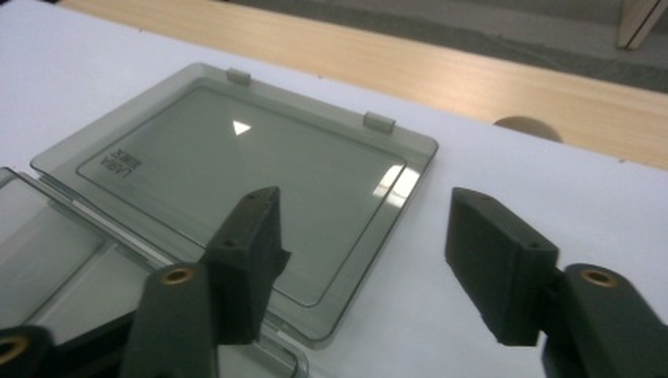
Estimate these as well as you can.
how much further is the spot at (363, 27) than the spot at (32, 246) from the cam
Measure in centimetres. Number only. 123.9
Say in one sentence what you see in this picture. My two dark gripper fingers are above a white-covered table where a see-through grey plastic box lies with its lid open.
What distance separates the spot at (372, 153) from the camera in centimetres? Number only. 20.9
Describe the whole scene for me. A translucent grey plastic case lies open on a white surface, with its lid folded out flat and part of its base visible at the lower left. Two dark gripper fingers reach in from the bottom of the view. Behind the white surface there is a strip of light wood with a round hole in it, and a grey floor beyond.
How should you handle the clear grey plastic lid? Gently, by its edge, without straining the hinge.
In terms of depth, which comes first from the camera: the spot at (467, 358) or the lid near (237, 172)? spot at (467, 358)
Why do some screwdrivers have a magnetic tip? A magnetic tip helps hold steel screws in place while you line them up.
